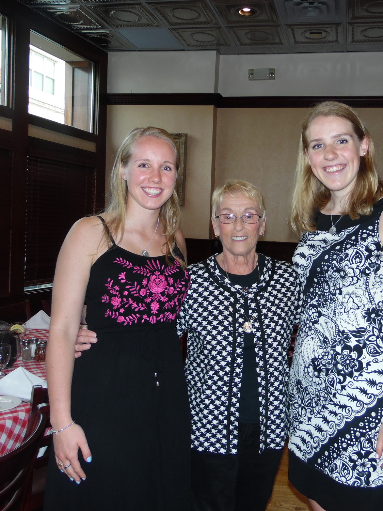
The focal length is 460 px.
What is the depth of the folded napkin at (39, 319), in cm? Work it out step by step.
Edge pixels: (25, 322), (50, 322)
Physical span ≈ 18.1 cm
Apparent span = 50 − 25 = 25 px
Depth = focal length × physical span / apparent span = 460 × 18.1 / 25 = 333.0 cm
